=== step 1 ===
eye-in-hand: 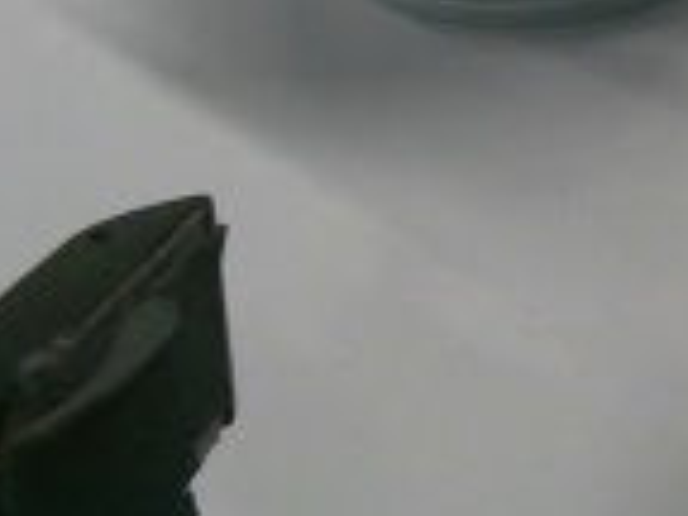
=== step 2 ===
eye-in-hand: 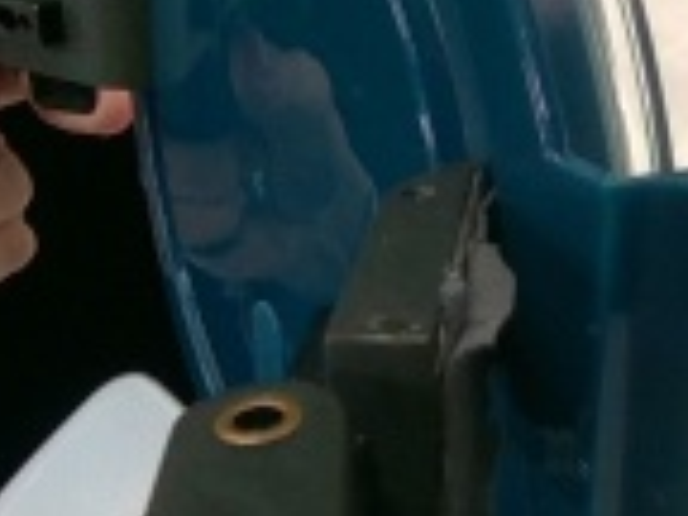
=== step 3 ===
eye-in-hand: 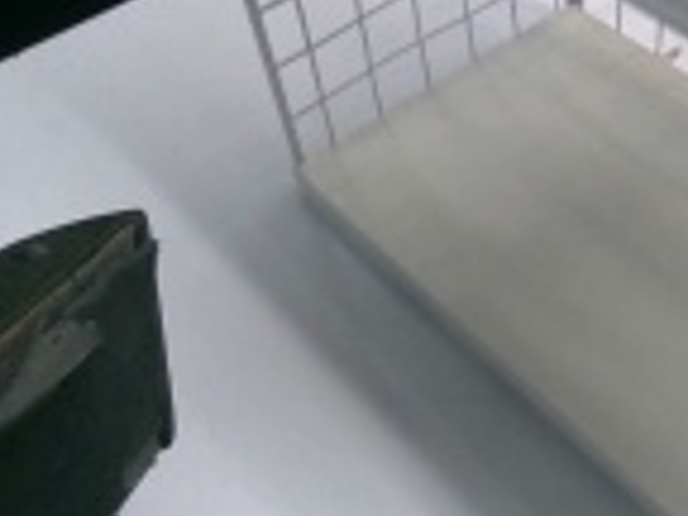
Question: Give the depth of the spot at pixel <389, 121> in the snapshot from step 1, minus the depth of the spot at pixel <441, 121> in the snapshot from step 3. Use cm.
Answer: -23 centimeters

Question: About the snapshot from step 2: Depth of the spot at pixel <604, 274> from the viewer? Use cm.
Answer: 8 centimeters

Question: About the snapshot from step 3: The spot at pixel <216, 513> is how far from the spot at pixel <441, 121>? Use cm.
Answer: 18 centimeters

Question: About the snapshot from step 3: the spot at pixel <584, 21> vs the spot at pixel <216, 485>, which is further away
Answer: the spot at pixel <584, 21>

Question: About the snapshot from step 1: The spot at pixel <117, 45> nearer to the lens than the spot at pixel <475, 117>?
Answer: no

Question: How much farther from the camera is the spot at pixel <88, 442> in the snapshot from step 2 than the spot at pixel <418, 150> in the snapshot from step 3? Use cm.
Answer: 23 centimeters

